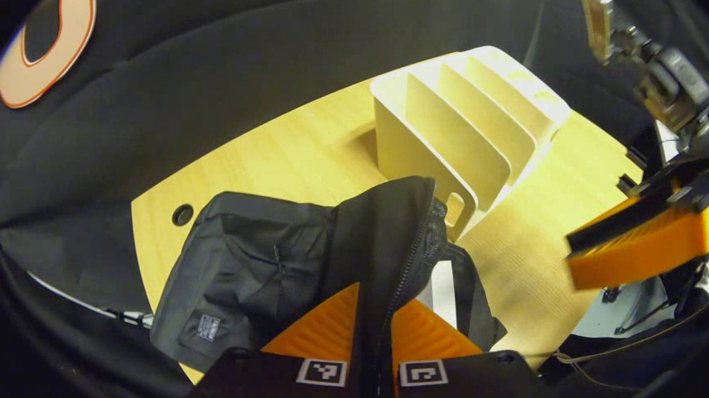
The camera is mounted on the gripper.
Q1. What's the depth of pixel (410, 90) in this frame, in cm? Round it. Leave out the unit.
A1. 41

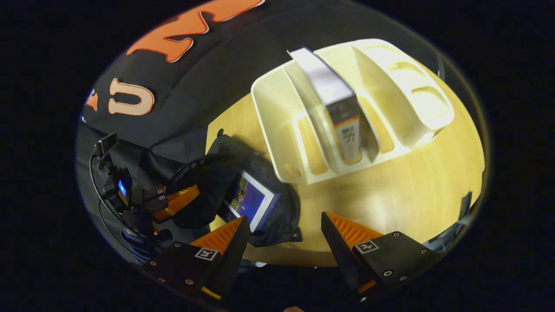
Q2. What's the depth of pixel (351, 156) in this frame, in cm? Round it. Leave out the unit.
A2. 24

